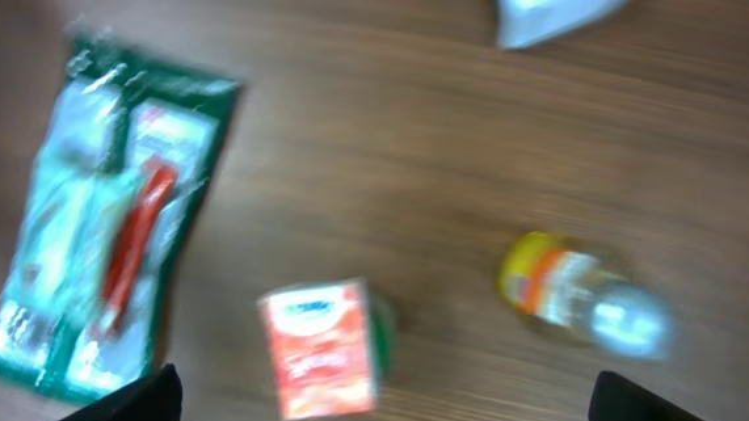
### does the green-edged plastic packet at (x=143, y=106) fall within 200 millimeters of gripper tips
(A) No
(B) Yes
(A) No

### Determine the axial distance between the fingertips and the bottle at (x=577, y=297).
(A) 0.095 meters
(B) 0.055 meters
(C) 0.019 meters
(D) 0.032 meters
(A) 0.095 meters

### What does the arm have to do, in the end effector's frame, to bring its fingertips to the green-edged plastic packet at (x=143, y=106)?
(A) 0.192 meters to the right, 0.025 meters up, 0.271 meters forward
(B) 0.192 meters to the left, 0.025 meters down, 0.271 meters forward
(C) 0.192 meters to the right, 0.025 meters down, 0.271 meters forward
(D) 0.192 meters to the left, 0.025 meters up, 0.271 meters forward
(D) 0.192 meters to the left, 0.025 meters up, 0.271 meters forward

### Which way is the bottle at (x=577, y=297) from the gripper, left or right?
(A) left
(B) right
(B) right

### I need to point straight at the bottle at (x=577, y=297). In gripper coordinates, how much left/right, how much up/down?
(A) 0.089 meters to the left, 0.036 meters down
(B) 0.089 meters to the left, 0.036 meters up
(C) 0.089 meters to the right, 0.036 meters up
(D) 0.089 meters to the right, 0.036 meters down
(D) 0.089 meters to the right, 0.036 meters down

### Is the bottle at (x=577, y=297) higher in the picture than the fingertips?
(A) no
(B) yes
(B) yes

